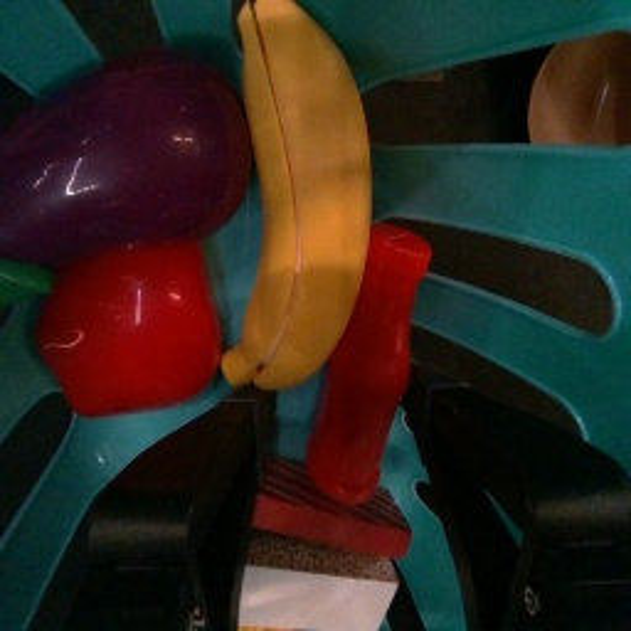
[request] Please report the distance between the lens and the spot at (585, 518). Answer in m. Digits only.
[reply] 0.071
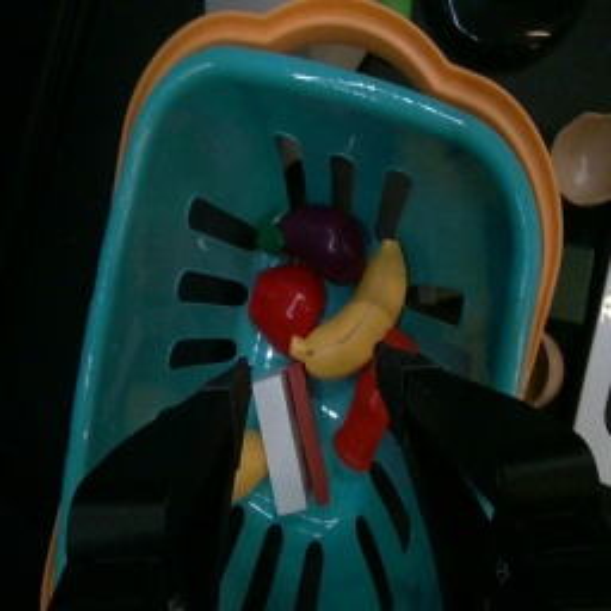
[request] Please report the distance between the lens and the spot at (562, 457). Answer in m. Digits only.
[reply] 0.073
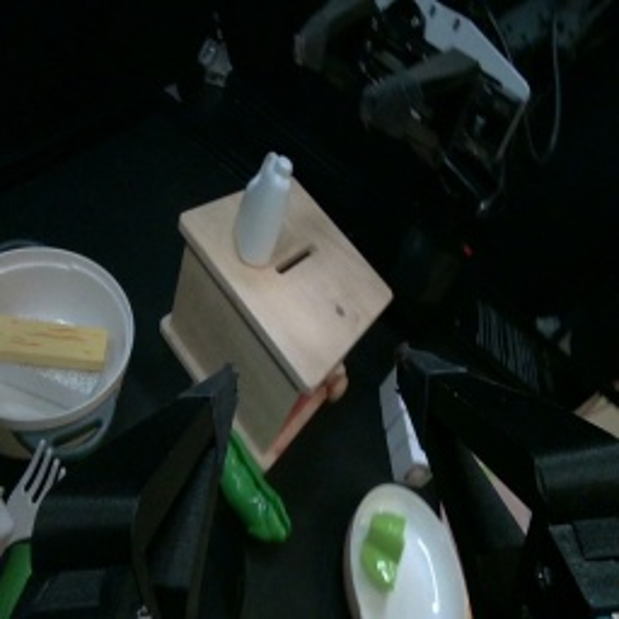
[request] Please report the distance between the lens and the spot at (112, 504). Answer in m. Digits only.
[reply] 0.070
